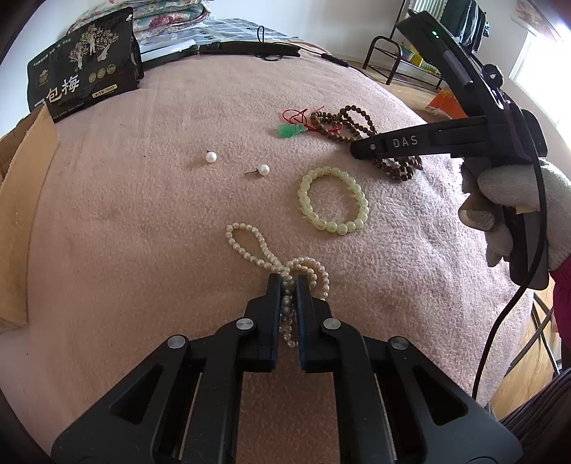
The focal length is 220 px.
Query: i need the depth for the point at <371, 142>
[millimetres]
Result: 174 mm.
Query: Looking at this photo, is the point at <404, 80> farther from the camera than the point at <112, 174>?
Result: Yes.
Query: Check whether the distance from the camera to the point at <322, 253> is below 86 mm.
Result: No.
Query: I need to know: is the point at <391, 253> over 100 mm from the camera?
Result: Yes.
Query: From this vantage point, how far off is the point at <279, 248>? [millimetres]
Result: 136 mm.
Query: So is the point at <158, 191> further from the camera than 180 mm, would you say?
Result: No.
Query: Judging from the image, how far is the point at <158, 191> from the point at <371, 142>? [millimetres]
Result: 179 mm.
